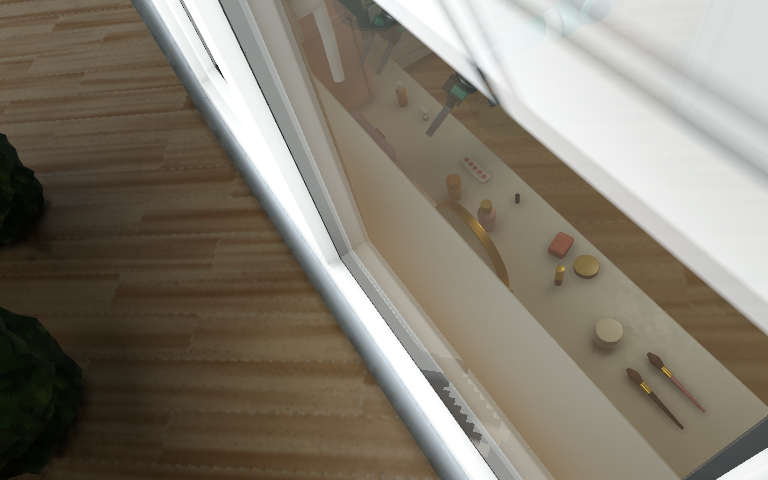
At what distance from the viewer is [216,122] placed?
5.327 ft

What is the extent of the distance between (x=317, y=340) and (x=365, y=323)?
1.464m

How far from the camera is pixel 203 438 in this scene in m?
2.172

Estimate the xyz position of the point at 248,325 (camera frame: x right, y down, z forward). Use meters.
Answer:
(-0.564, 0.356, 2.399)

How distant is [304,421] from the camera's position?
2138mm

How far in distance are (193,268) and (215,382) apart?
57.5cm

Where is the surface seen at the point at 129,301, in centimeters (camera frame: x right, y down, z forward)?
(-113.5, 27.4, 257.2)

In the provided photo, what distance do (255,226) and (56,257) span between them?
100.5 cm

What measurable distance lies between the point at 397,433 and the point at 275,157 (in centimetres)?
157.2

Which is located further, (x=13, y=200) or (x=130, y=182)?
(x=130, y=182)

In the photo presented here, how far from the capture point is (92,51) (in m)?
3.670

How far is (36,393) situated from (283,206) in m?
1.301

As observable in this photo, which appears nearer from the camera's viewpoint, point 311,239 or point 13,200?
point 311,239

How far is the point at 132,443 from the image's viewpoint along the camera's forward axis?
2.211 m

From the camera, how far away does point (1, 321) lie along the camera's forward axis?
6.253 feet

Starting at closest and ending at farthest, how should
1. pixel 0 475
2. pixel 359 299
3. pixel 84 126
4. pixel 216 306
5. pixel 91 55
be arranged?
1. pixel 359 299
2. pixel 0 475
3. pixel 216 306
4. pixel 84 126
5. pixel 91 55

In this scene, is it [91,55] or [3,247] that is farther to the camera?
[91,55]

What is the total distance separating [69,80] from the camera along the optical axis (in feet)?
11.634

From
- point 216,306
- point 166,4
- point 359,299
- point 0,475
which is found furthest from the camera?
point 216,306

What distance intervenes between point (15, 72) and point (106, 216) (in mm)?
1595

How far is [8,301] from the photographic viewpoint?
2.695 m

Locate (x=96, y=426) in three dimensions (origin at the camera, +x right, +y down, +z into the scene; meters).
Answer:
(-1.135, 0.736, 2.276)

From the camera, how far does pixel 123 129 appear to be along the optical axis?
10.528 feet
